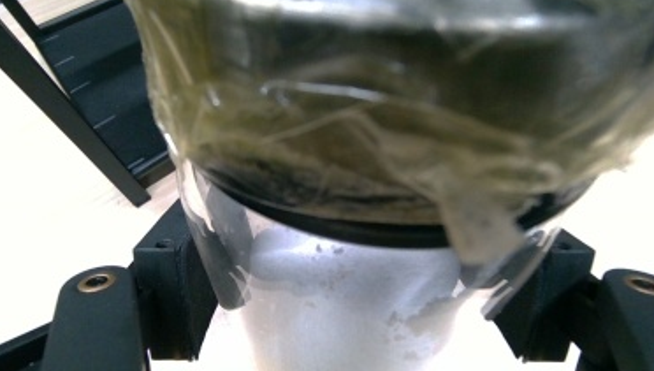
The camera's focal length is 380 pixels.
which of point column 145, row 159 and point column 113, row 301 does the camera see from farther away
=> point column 145, row 159
What's the distance to point column 36, row 215 from the camera position in millimeters? Leave out the unit.
=> 250
Would point column 603, row 296 be farther from the viewpoint than point column 57, row 250? Write 1 for yes and 0 for no.
=> 0
Camera-to-point column 146, row 299 range in millimeters? Leave out the unit.
=> 70
does point column 6, row 203 sit further than 200 millimeters away from the lens
Write 1 for yes and 0 for no.
=> 1
Please give distance of point column 6, row 203 from point column 146, row 299. Use millimeters. Leave out the unit.
=> 266
